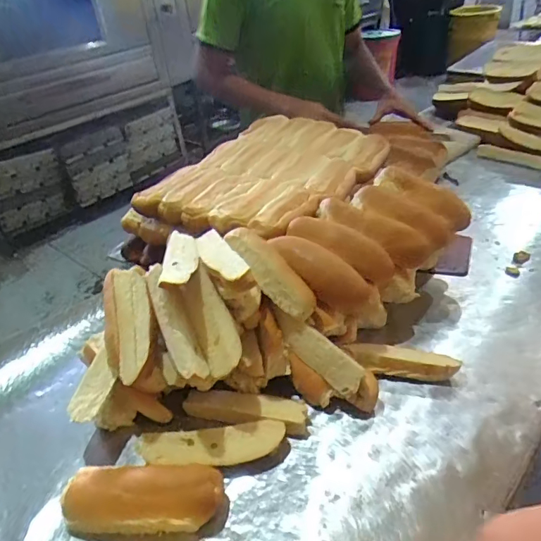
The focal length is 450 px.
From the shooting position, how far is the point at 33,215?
8.020 feet

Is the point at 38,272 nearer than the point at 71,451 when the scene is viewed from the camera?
No

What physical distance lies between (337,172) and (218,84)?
1.747ft

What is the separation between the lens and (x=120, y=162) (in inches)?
102.07

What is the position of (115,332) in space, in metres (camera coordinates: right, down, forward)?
(-0.177, 0.071, 0.514)

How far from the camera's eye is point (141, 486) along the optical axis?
42.8 cm

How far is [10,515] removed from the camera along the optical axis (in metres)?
0.459

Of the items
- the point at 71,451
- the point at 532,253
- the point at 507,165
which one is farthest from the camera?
the point at 507,165

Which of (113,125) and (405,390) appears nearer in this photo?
(405,390)

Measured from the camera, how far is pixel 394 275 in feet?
2.011

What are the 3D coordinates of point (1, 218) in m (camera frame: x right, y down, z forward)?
(-1.428, -0.279, 2.396)

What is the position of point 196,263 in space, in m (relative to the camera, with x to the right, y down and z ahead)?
(-0.088, -0.009, 0.536)

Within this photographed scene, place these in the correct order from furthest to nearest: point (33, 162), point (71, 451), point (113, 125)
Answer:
point (113, 125) → point (33, 162) → point (71, 451)

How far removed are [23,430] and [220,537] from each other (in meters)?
0.283

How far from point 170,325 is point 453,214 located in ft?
1.421

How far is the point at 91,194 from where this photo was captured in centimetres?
249.3

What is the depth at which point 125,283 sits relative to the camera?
0.552 metres

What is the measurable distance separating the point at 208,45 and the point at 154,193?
0.497m

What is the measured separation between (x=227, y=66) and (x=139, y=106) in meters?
1.617

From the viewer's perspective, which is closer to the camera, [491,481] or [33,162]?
[491,481]

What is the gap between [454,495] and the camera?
1.426ft

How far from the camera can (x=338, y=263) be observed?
567 mm

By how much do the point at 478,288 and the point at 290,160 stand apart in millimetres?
405
